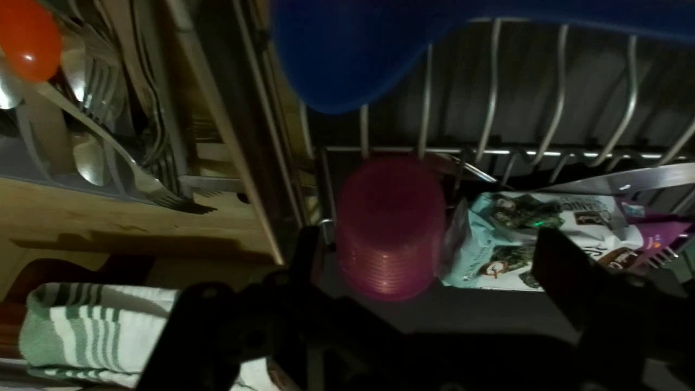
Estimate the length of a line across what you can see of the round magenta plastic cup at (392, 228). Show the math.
True size ≈ 5.8 cm
Endpoints: (336, 226), (443, 231)
Size in pixels = √((443 - 336)² + (231 - 226)²) = 107 px
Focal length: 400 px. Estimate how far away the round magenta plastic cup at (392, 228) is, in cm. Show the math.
Distance from the camera = focal length × true size / size in pixels = 400 × 5.8 / 107 = 21.7 cm
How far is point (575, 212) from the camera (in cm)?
24.2
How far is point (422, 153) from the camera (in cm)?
26.5
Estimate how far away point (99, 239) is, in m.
0.525
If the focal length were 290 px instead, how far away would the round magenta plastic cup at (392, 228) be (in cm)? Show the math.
Distance from the camera = focal length × true size / size in pixels = 290 × 5.8 / 107 = 15.7 cm
